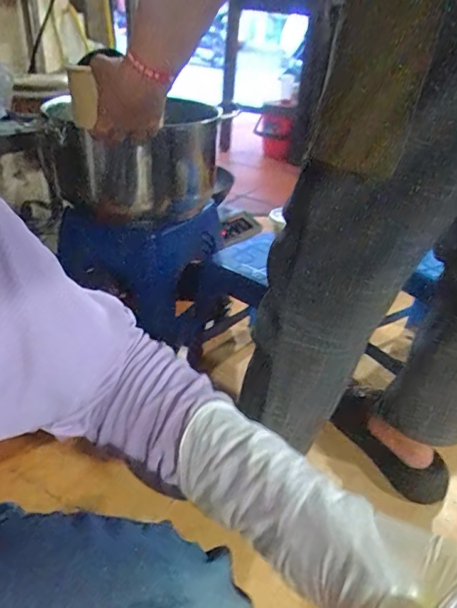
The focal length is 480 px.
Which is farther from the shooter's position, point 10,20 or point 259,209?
point 259,209

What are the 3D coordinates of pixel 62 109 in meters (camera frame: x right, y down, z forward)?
(-0.282, -0.331, 0.823)

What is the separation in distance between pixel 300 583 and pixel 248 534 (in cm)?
4.1

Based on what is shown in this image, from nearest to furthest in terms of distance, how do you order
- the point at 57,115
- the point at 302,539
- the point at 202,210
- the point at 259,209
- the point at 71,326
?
1. the point at 302,539
2. the point at 71,326
3. the point at 57,115
4. the point at 202,210
5. the point at 259,209

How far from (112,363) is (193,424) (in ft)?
0.254

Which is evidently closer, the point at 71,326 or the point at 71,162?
the point at 71,326

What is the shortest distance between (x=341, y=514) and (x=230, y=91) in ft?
9.028

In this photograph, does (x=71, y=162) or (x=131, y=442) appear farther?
(x=71, y=162)

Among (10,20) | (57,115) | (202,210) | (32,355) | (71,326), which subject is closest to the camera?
(32,355)

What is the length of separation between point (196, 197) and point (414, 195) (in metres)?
0.564

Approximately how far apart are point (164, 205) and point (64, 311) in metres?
0.644

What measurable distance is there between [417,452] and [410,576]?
60.7 centimetres

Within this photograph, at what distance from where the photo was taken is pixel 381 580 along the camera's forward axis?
0.214 m

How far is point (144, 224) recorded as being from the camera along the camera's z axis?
88.0cm

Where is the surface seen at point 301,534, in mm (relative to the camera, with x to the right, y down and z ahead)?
(36, 114, 240)

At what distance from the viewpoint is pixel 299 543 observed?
23.9 cm

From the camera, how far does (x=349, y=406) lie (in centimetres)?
85.0

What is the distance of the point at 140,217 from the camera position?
88.0 centimetres

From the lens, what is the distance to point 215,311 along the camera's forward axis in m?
1.170

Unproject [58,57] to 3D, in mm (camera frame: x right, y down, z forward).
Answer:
(-480, -697, 1369)

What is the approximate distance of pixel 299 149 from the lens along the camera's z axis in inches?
94.22

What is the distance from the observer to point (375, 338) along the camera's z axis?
1175mm

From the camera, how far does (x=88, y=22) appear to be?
143.3cm
